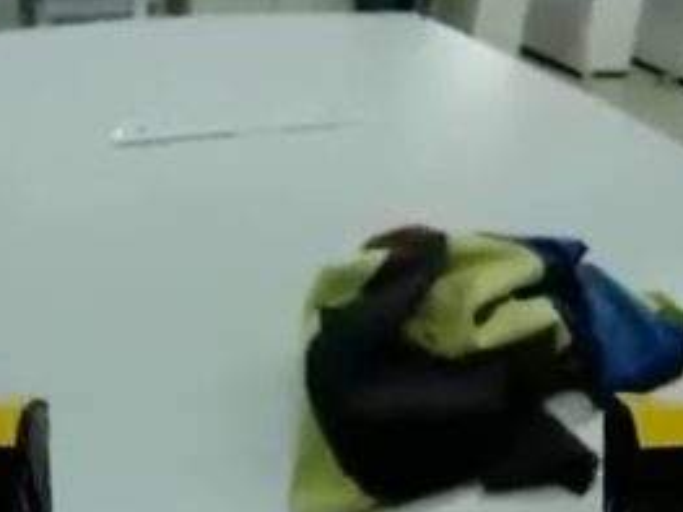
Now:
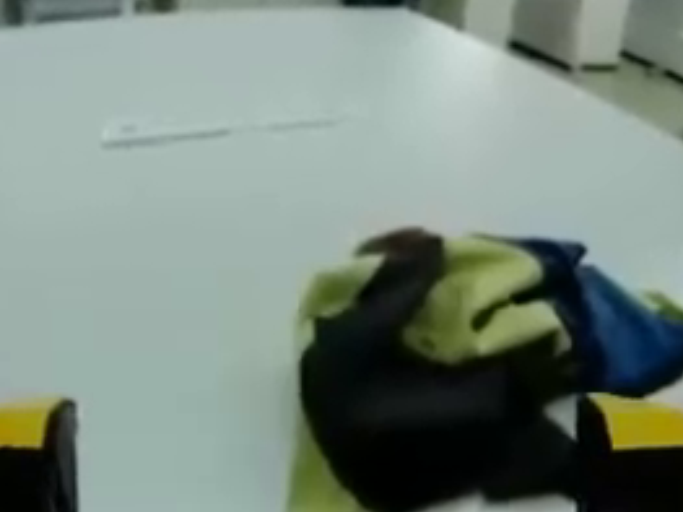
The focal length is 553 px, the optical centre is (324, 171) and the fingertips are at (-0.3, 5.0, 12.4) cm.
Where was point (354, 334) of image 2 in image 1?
[358, 327]
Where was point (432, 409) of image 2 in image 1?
[434, 400]
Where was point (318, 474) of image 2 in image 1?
[321, 461]
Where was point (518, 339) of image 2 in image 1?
[517, 334]
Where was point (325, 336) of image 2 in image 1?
[331, 327]
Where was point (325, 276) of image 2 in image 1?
[331, 270]
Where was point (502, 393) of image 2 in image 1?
[503, 386]
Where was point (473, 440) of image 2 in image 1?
[474, 431]
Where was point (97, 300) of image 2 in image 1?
[106, 294]
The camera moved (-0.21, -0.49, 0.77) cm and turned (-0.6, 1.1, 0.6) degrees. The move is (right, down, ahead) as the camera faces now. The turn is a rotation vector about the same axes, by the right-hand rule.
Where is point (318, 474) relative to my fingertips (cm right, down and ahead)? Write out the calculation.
In image 1: (321, 461)
Lens distortion: too large to triangulate
Depth ≈ 22.4 cm
Right of the camera ≈ -0.3 cm
Down from the camera ≈ 13.7 cm
Offset = (right, down, depth) − fingertips = (-0.3, 13.7, 22.4) − (-0.3, 5.0, 12.4) = (0.0, 8.7, 10.0) cm
Would closing now pinch that exact spot? no
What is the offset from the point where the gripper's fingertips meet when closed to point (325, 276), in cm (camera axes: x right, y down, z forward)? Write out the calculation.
In image 1: (331, 270)
Lens distortion: small
Corrected for the turn = (331, 270) rotated by (0.6, -1.1, -0.6) degrees = (321, 264)
Disparity in y = 264 − 276 = -12 px
Pixels from centre = 264 − 171 = 93 px
Depth = (focal length × move down − pixels from centre × move ahead) ÷ disparity = (553 × (-0.49) − 93 × 0.77) ÷ (-12) = (-270.97 − 71.61) ÷ (-12) = -342.58 ÷ (-12) = 28.5 cm
Right of the camera = (x − centre x) × depth ÷ focal length = (325 − 324) × 28.5 ÷ 553 = 0.1 cm
Down from the camera = (y − centre y) × depth ÷ focal length = (276 − 171) × 28.5 ÷ 553 = 5.4 cm
Offset = (right, down, depth) − fingertips = (0.1, 5.4, 28.5) − (-0.3, 5.0, 12.4) = (0.4, 0.4, 16.1) cm
Would closing now pinch that exact spot? no
